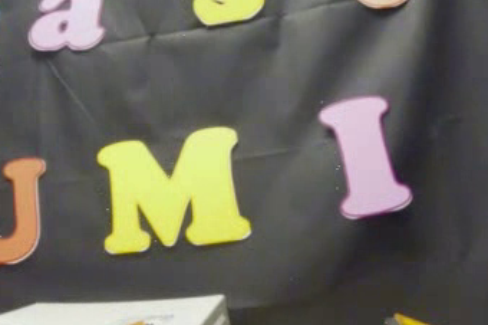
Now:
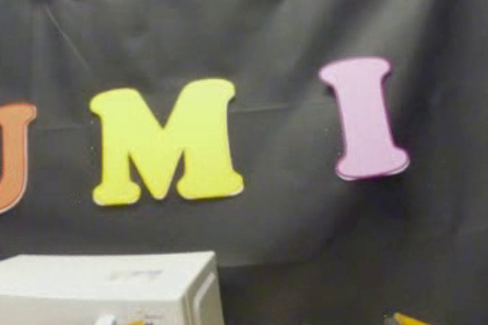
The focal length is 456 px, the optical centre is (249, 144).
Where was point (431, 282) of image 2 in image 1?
[443, 311]
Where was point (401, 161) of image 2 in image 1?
[404, 197]
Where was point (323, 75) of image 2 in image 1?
[323, 117]
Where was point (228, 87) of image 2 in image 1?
[231, 133]
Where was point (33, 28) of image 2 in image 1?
[38, 83]
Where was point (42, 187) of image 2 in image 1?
[55, 238]
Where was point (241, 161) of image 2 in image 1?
[247, 206]
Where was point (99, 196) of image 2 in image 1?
[111, 245]
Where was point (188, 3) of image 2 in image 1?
[187, 53]
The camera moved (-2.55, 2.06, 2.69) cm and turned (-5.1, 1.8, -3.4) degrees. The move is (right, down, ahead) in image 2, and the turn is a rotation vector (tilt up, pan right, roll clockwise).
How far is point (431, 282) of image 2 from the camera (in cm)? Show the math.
In image 1: (443, 311)
Lens distortion: too large to triangulate
Depth ≈ 94.0 cm
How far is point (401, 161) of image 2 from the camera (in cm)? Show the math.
In image 1: (404, 197)
Lens distortion: too large to triangulate
Depth ≈ 97.1 cm
